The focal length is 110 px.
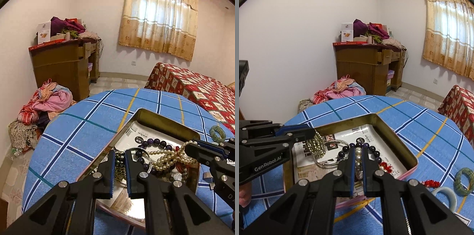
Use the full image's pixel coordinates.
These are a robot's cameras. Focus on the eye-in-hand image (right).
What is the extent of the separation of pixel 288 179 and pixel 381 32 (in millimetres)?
1668

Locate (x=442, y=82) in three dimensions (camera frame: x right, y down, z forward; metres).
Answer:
(1.549, -0.656, 1.501)

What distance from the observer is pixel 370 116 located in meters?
0.25

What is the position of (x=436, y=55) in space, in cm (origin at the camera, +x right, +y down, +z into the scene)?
(132.7, -106.9, 128.3)

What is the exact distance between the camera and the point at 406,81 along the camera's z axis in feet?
6.49

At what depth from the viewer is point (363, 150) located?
11.2cm

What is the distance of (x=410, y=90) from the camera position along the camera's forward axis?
6.534ft

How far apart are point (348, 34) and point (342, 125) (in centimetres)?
125.5

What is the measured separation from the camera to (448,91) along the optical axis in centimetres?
148.0

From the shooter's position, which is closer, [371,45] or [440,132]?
[440,132]

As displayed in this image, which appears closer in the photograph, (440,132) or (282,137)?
(282,137)

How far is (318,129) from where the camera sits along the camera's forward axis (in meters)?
0.21

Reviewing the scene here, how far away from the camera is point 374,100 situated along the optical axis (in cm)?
35.9

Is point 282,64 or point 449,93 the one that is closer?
point 282,64

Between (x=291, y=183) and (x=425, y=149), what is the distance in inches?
10.55

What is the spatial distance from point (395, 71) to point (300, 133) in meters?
1.87

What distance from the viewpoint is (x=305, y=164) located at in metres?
0.18

